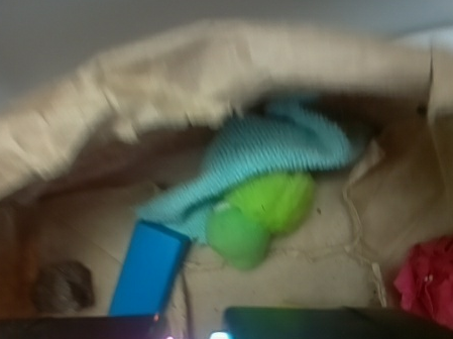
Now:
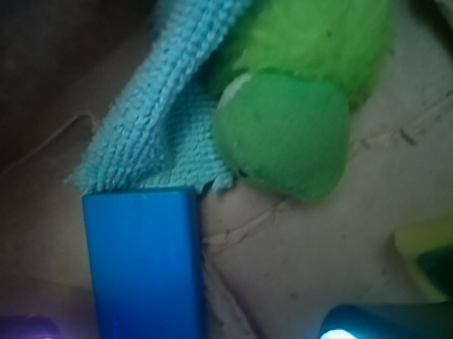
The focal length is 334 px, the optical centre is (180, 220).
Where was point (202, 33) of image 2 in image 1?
[209, 187]
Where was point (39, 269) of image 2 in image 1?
[96, 239]
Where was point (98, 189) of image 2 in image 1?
[144, 220]
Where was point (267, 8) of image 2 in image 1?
[242, 186]
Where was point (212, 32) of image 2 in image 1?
[214, 188]
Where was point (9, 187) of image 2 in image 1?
[98, 189]
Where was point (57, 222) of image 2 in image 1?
[115, 219]
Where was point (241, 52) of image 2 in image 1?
[228, 195]
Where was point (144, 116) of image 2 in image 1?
[175, 205]
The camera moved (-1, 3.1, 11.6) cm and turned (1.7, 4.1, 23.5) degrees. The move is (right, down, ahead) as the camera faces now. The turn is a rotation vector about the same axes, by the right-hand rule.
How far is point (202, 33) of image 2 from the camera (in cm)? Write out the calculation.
In image 1: (209, 187)
Lens distortion: small
Corrected for the turn = (209, 187) rotated by (-1.7, -4.1, -23.5) degrees = (172, 193)
Shift in y = 193 - 33 = 160 px
Pixels from centre = 193 - 220 = -27 px
Depth = (focal length * move down - pixels from centre * move ahead) / shift = (334 * 3.1 - (-27) * 11.6) / 160 = (1035.4 - (-313.2)) / 160 = 1348.6 / 160 = 8.4 cm
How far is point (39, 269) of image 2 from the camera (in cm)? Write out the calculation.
In image 1: (96, 239)
Lens distortion: small
Corrected for the turn = (96, 239) rotated by (-1.7, -4.1, -23.5) degrees = (87, 287)
Shift in x = 87 - 39 = 48 px
Pixels from centre = 87 - 180 = -93 px
Depth = (focal length * move right - pixels from centre * move ahead) / shift = (334 * (-1) - (-93) * 11.6) / 48 = (-334 - (-1078.8)) / 48 = 744.8 / 48 = 15.5 cm
